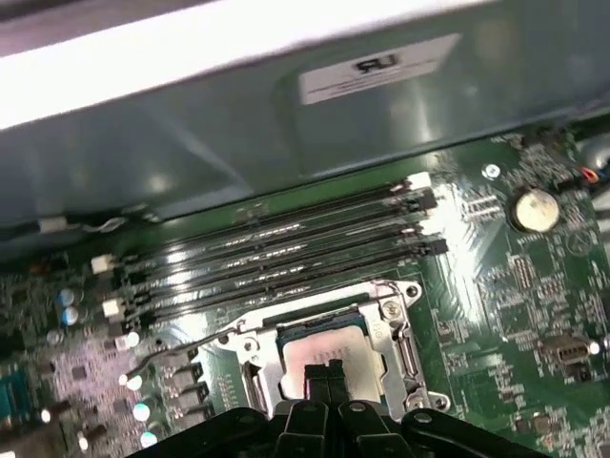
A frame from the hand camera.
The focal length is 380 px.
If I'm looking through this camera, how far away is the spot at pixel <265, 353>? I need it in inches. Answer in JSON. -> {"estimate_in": 7.0}
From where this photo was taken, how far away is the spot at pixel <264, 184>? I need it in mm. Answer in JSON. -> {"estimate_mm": 170}
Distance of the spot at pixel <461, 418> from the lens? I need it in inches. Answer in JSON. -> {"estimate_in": 7.1}
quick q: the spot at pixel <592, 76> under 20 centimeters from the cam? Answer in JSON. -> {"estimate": true}
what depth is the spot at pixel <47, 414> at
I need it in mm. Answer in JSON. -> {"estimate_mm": 174}
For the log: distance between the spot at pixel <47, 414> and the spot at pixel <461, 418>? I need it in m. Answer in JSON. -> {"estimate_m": 0.196}
